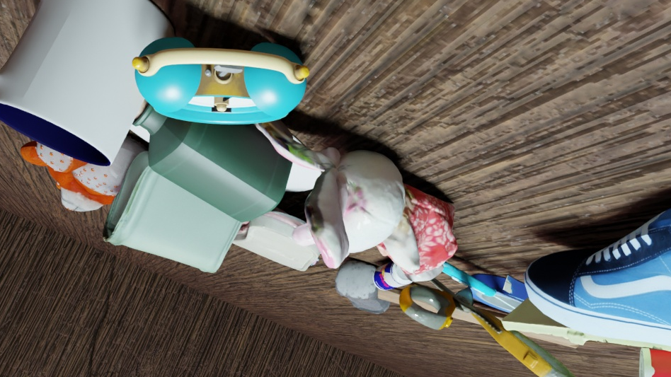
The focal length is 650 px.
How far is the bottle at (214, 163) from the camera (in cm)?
49.8
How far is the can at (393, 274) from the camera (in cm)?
80.9
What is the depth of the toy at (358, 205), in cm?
49.9
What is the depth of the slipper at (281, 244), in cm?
77.5
